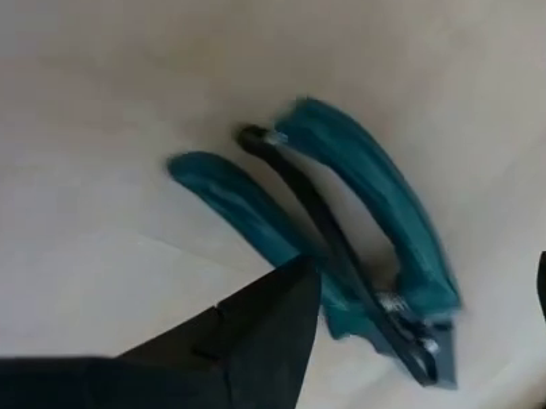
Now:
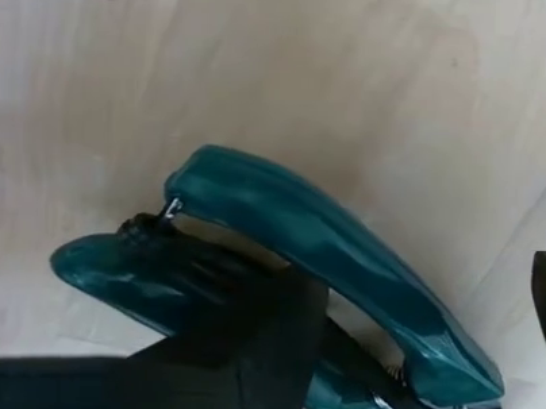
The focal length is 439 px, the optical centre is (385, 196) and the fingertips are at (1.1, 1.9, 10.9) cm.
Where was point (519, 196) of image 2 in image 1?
[505, 152]
